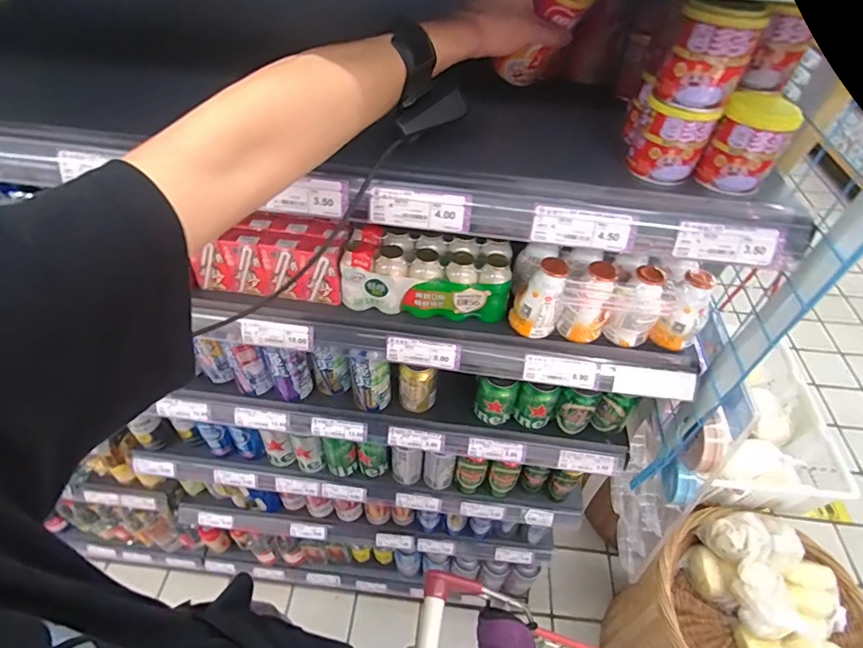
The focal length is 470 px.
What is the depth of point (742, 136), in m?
0.42
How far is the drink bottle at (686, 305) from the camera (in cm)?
58.0
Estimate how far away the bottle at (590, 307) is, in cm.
57.6
